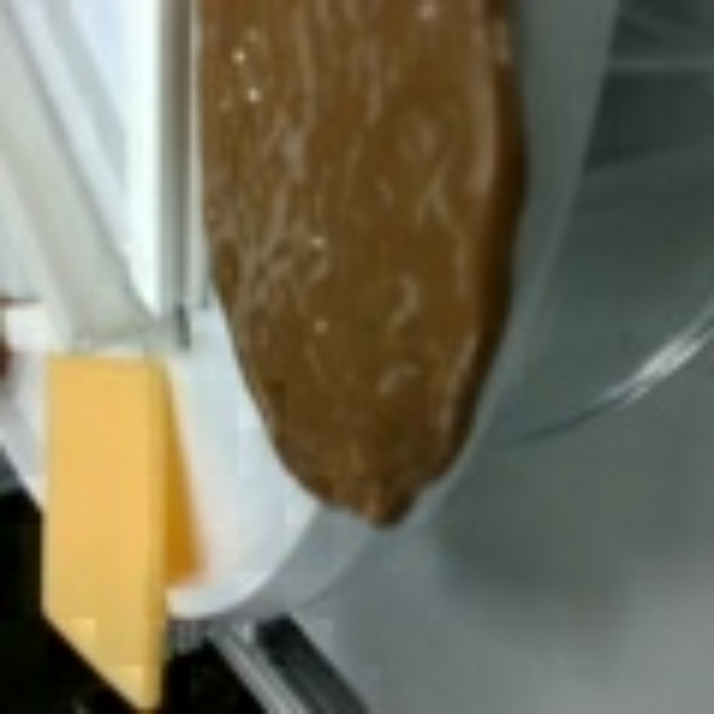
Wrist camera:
In terms of distance to the camera, which is greater: the spot at pixel (270, 348) or the spot at pixel (383, 38)? Tell me briefly. -> The spot at pixel (270, 348).
In terms of distance to the camera, which is greater: the spot at pixel (425, 401) or the spot at pixel (425, 681)? Tell me briefly. -> The spot at pixel (425, 681).
In terms of distance to the camera, which is greater: the spot at pixel (663, 526) or the spot at pixel (104, 205)? Tell me briefly. -> The spot at pixel (663, 526).
Work out how far the spot at pixel (181, 407) is from the camera's viewpoint. Report lengths in centimetres. A rough figure will do. Answer in a sentence. -> Its depth is about 16 cm.
In three-dimensional space, how far apart are the spot at pixel (425, 401) and the spot at pixel (663, 526) in centimetres? A rough figure will do. Answer in a sentence. -> My estimate is 14 cm.
